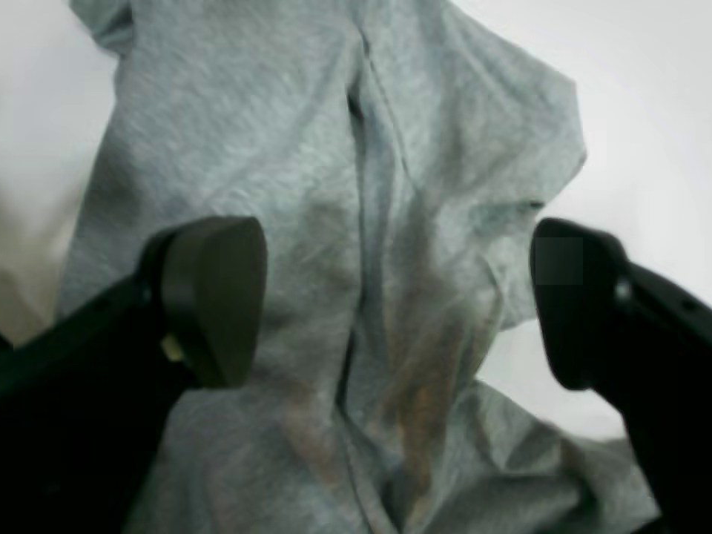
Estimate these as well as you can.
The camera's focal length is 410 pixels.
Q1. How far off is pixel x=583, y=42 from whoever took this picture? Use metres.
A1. The depth is 0.238 m.

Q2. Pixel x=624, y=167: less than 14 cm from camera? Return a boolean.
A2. False

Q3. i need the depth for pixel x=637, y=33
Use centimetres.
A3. Roughly 23.6 cm.

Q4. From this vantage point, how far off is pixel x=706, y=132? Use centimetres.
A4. 21.8 cm.

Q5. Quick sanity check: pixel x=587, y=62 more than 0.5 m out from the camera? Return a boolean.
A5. False

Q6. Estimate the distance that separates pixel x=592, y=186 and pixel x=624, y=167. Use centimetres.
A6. Best guess: 2.3 cm.

